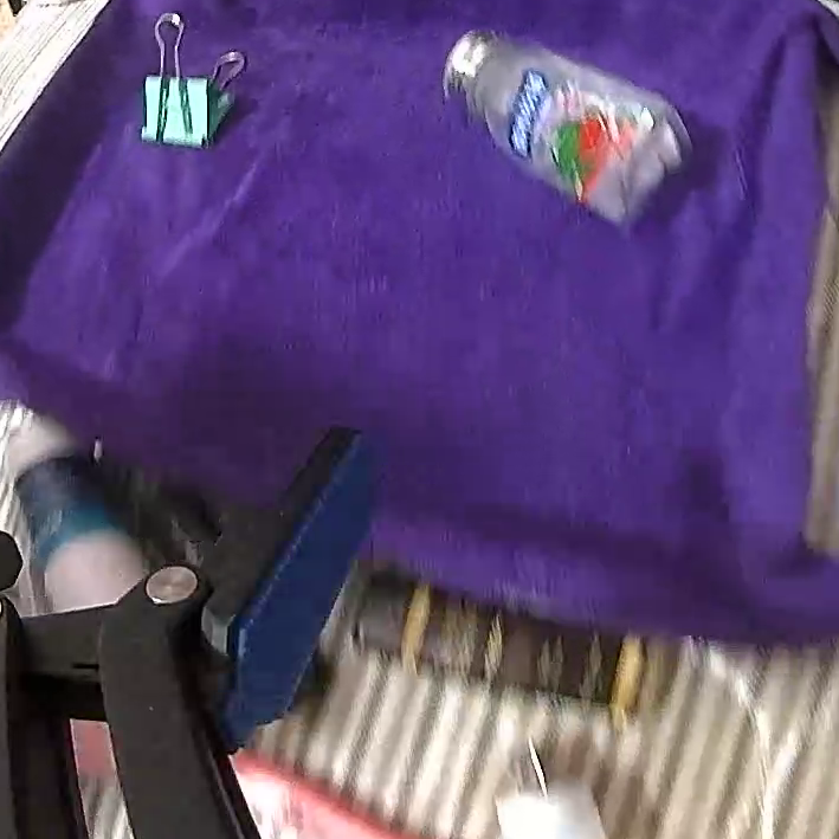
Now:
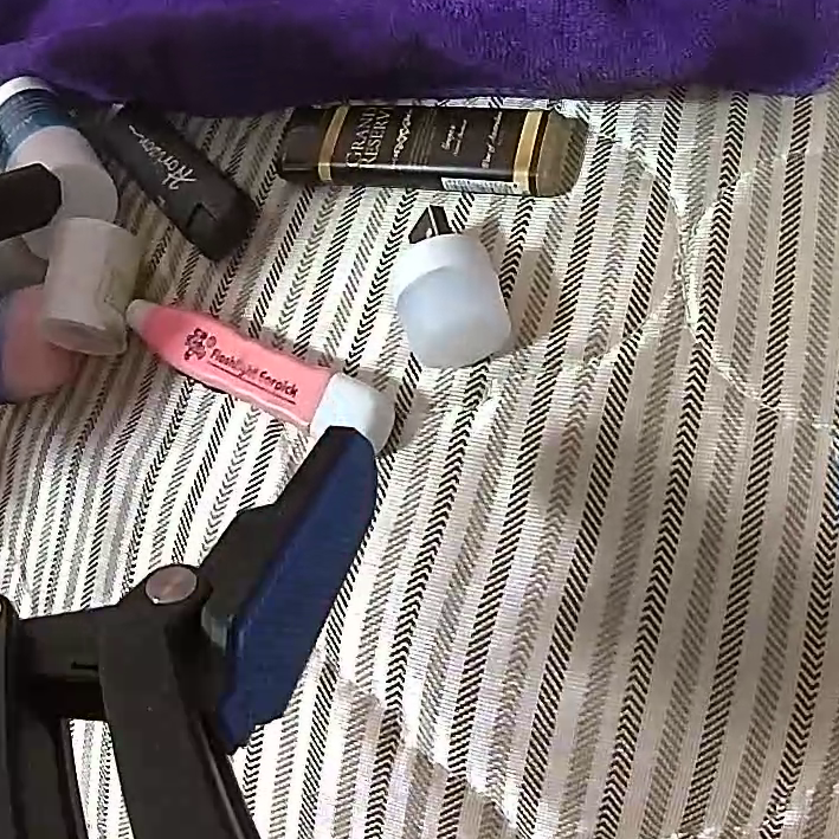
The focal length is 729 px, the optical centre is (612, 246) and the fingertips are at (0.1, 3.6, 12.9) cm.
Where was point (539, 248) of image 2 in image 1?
[631, 767]
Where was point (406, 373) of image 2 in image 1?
out of view
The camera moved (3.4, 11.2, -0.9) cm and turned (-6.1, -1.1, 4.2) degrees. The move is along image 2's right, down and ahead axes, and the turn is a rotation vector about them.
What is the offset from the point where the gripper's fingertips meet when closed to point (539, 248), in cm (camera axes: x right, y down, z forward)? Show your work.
Match in image 1: (631, 767)
Lens distortion: too large to triangulate
Depth by eye ≈ 17.0 cm
Right of the camera = (x - centre x) · depth / focal length = (539 - 612) · 17.0 / 729 = -1.7 cm
Down from the camera = (y - centre y) · depth / focal length = (248 - 246) · 17.0 / 729 = 0.0 cm
Offset = (right, down, depth) - fingertips = (-1.7, 0.0, 17.0) - (0.1, 3.6, 12.9) = (-1.8, -3.6, 4.1) cm
Between the fingers? no
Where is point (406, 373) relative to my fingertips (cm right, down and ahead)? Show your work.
Match in image 1: out of view, so can't triangulate
Depth by eye ≈ 16.0 cm
Right of the camera ≈ -4.7 cm
Down from the camera ≈ 2.9 cm
Offset = (right, down, depth) - fingertips = (-4.7, 2.9, 16.0) - (0.1, 3.6, 12.9) = (-4.8, -0.7, 3.1) cm
Between the fingers? no
